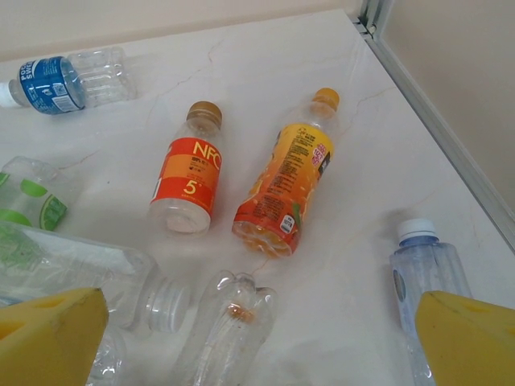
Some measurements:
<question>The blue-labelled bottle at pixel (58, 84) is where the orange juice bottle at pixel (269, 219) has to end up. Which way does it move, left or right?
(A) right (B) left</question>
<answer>(B)</answer>
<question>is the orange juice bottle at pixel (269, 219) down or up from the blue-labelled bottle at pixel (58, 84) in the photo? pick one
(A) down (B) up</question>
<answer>(A)</answer>
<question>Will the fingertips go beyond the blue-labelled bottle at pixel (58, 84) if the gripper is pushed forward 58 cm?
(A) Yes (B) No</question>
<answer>(A)</answer>
